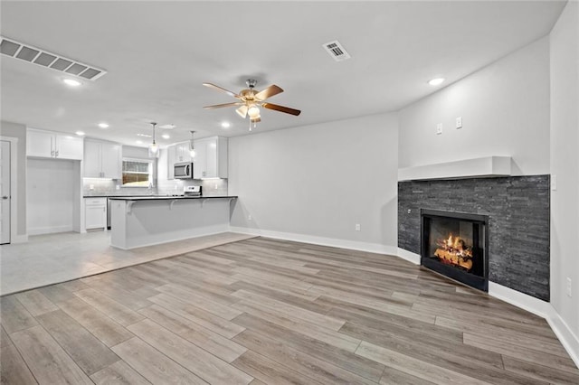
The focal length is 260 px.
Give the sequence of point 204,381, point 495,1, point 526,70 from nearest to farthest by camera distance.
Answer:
1. point 204,381
2. point 495,1
3. point 526,70

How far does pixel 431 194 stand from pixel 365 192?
1326 millimetres

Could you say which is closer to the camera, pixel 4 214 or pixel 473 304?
pixel 473 304

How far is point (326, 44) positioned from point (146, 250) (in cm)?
461

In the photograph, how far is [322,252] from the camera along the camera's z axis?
190 inches

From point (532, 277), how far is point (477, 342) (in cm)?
106

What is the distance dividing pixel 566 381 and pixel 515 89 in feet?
8.34

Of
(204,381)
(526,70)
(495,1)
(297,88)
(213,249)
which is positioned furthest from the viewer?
(213,249)

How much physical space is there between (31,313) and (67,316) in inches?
15.7

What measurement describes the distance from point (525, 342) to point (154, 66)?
432cm

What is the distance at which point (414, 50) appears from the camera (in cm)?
262

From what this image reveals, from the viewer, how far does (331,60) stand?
2.82m

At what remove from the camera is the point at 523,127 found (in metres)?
2.60

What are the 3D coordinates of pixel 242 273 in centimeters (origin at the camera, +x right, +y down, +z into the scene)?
(-64, 112, 360)

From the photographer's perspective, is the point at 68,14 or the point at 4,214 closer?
the point at 68,14

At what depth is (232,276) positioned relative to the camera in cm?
349

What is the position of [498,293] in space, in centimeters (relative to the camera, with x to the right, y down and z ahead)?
(223, 108, 278)

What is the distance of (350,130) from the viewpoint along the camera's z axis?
16.8 feet

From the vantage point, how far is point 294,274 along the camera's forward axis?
358cm

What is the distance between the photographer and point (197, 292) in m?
2.94

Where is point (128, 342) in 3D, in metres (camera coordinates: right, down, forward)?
(-1.22, 1.13, 1.97)

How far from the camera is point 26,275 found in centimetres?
346

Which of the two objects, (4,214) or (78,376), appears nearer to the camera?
(78,376)
